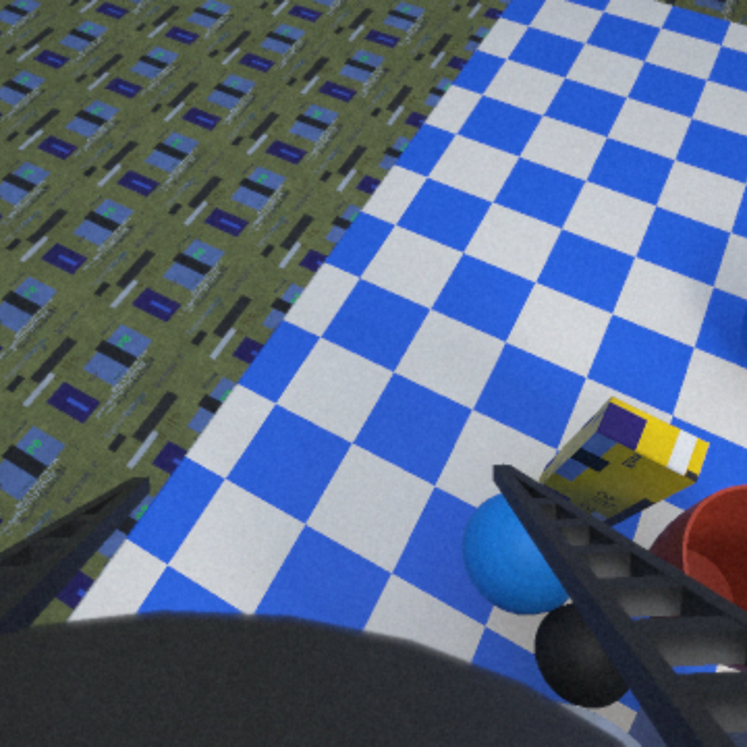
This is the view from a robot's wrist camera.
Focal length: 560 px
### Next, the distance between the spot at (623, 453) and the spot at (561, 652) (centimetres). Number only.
9.1

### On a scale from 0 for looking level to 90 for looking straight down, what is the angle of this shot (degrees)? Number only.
63

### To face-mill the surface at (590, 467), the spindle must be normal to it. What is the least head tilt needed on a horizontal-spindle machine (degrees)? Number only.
0

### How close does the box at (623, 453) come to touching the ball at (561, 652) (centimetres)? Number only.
4.3

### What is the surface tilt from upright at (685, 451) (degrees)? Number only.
90

